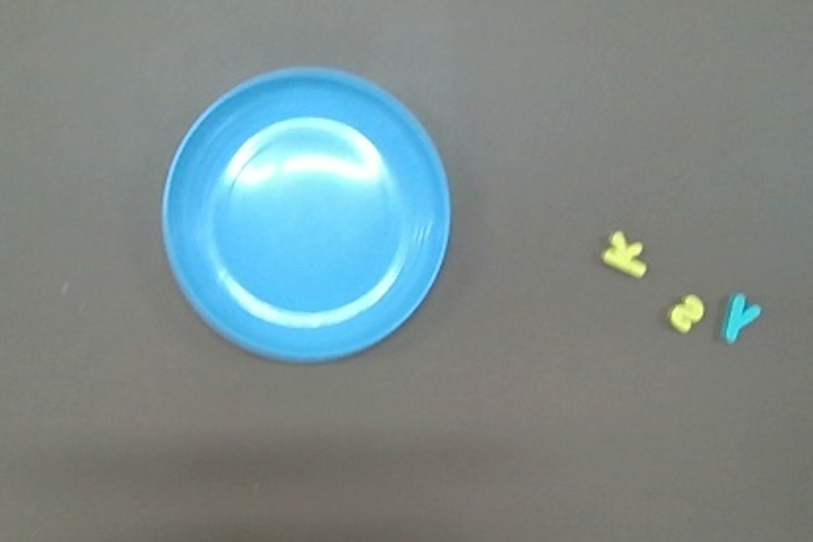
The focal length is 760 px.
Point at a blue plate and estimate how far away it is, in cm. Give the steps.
Pixel: (307, 189)
Edges: (306, 69), (306, 360)
Span in the image = 360 - 69 = 291 px
Physical span: about 20.0 cm
Depth = focal length * physical span / span in the image = 760 * 20.0 / 291 = 52.2 cm
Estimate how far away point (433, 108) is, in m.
0.542
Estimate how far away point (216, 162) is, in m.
0.530
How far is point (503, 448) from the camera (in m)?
0.577
